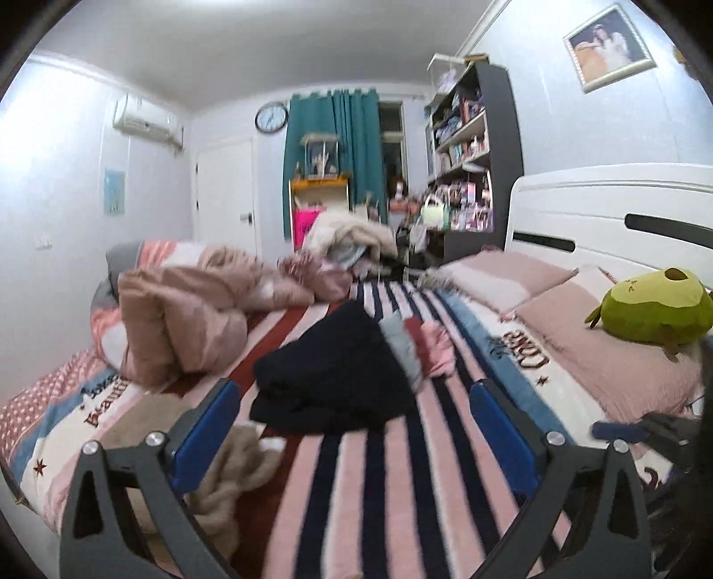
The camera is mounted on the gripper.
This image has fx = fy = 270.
The bookshelf at [472, 152] is how far from the camera, in m?
Answer:
1.720
Depth of the beige knit garment at [235, 473] from the viewer, in m?
Answer:
0.256
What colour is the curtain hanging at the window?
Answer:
The curtain is teal green.
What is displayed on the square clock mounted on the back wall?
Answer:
The clock on the back wall is round, not square.
Guess how far the striped bedspread at [383, 482] is from the lens. Use m.
Answer:
0.313
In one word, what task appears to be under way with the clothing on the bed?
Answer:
Folding
